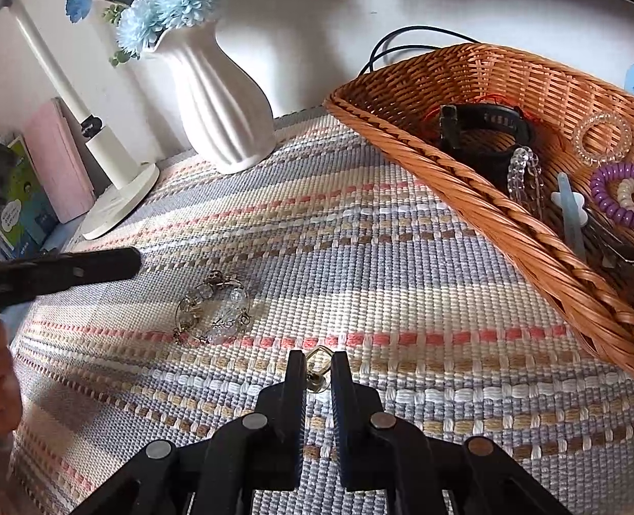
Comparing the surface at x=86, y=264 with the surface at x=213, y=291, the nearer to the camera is the surface at x=86, y=264.
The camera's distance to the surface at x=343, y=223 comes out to 0.21 metres.
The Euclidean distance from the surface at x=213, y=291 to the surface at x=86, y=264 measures 0.09 metres.
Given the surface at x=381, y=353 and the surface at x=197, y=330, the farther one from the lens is the surface at x=197, y=330.
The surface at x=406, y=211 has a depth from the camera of 0.20 metres.
